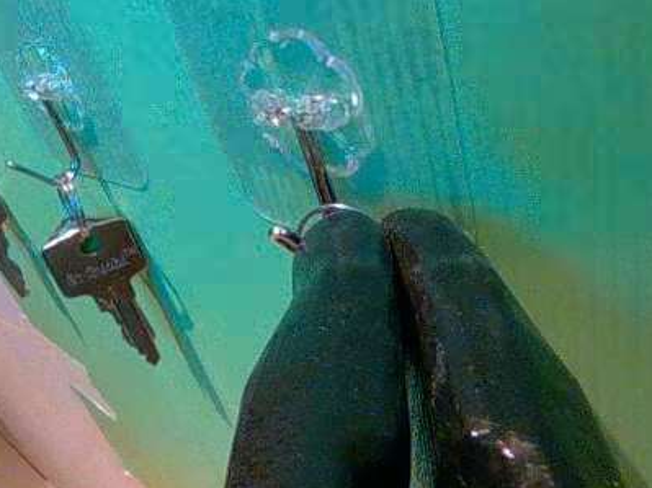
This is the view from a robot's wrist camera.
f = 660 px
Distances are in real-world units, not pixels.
Distance, the point at (316,381) to the point at (58,168)?
=> Approx. 159 mm
Say the depth of the point at (209,394).
=> Approx. 231 mm
Say the depth of the point at (536,17).
=> Approx. 76 mm
Are the camera and the point at (316,381) more than 50 mm apart?
=> Yes
